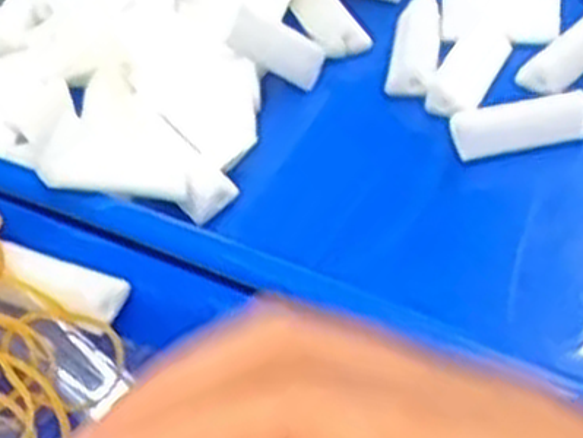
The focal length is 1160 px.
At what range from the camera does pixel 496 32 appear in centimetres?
44.5

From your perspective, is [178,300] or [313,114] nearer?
[178,300]

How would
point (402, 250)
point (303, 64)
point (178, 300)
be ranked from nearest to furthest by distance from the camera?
point (178, 300) < point (402, 250) < point (303, 64)

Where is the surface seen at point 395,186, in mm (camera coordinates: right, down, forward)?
(38, -12, 419)

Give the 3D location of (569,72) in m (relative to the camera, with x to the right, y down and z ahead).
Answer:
(0.101, -0.053, 0.416)

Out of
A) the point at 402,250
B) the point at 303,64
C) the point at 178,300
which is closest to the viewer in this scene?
the point at 178,300

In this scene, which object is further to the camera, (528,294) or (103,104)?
(103,104)

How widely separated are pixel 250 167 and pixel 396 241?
0.06 metres

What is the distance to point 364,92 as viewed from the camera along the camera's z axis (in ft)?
1.45

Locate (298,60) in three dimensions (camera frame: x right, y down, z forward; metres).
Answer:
(0.003, -0.060, 0.435)

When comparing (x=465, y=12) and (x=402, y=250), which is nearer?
(x=402, y=250)

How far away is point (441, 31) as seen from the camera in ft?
1.47

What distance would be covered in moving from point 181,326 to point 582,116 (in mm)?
158

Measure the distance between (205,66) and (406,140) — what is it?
8.0 cm

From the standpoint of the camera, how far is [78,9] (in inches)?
18.32

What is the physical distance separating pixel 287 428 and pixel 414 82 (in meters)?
0.26

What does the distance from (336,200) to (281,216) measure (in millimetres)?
21

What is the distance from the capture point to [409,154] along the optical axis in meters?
0.43

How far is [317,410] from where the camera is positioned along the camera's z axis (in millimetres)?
180

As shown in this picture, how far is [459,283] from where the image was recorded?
382 millimetres

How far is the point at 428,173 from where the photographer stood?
422 mm

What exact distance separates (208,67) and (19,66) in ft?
0.26

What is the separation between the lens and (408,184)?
419 millimetres
